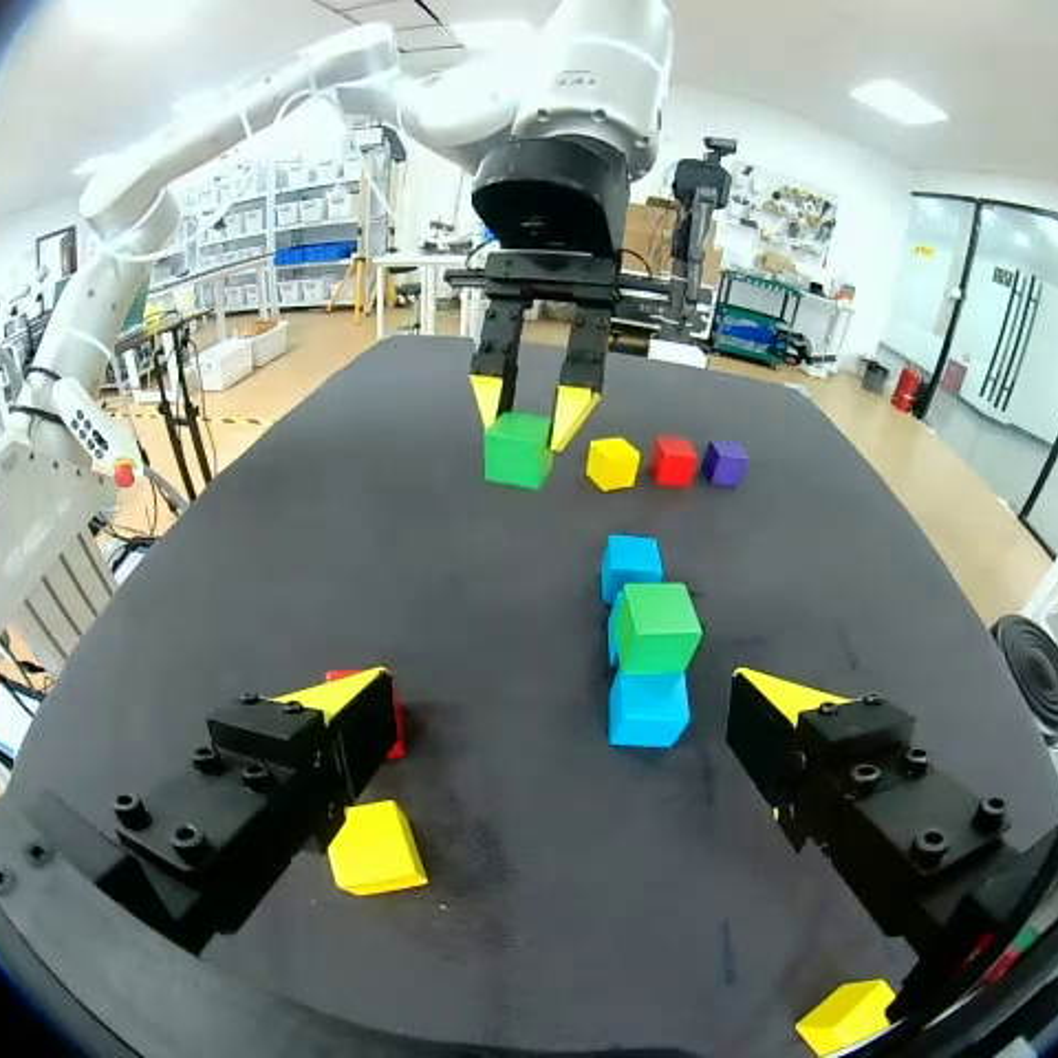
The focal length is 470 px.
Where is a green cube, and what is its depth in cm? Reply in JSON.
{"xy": [660, 629], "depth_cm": 18.3}
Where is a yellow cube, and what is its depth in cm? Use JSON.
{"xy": [375, 858], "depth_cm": 11.3}
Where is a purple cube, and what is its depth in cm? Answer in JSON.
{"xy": [728, 461], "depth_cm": 39.2}
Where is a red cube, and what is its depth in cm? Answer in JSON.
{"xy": [675, 457], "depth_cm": 37.8}
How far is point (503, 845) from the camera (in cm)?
15.1
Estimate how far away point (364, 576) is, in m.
0.260
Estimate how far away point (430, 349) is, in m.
0.606
